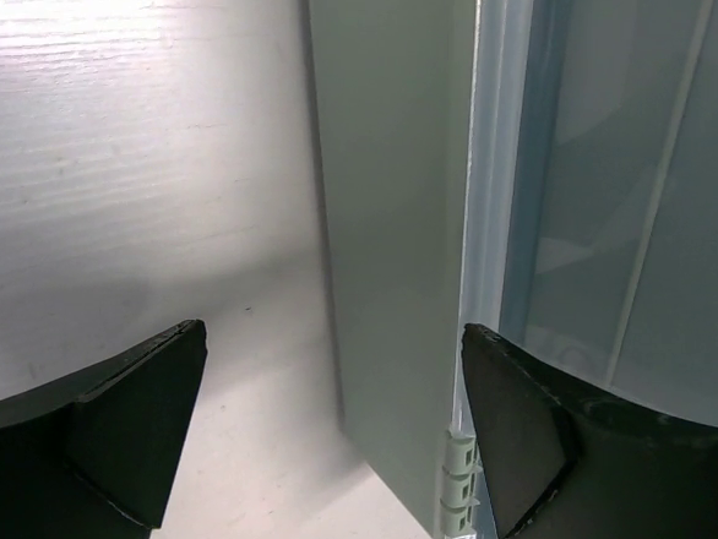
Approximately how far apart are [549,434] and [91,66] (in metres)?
0.168

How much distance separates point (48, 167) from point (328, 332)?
160 millimetres

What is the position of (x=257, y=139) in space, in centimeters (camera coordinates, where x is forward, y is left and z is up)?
(20.3, 4.3, 5.5)

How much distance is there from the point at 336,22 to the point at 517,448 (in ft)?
0.521

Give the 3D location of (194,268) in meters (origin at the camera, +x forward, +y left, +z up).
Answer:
(0.202, 0.070, 0.000)

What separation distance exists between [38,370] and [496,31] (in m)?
0.190

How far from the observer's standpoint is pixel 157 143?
17.6 cm

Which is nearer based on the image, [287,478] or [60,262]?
[60,262]

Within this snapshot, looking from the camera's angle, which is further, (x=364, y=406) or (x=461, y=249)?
(x=364, y=406)

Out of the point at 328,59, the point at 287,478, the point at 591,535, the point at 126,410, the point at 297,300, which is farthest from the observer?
the point at 287,478

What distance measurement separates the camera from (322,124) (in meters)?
0.211

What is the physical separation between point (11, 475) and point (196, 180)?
142mm

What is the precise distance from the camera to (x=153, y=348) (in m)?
0.115

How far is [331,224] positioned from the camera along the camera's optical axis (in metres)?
0.232

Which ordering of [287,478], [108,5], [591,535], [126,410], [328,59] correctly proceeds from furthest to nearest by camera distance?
[287,478] > [328,59] > [108,5] > [126,410] > [591,535]

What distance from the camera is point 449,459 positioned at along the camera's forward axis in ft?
0.619

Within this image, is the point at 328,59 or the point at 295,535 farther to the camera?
the point at 295,535

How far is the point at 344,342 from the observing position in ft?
0.854

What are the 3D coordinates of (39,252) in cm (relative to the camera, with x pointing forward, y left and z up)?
(16.1, 10.9, 0.6)

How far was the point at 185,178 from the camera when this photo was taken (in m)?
0.187

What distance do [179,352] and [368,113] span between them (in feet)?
0.355

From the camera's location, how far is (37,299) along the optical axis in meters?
0.165

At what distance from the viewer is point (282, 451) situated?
0.279 m
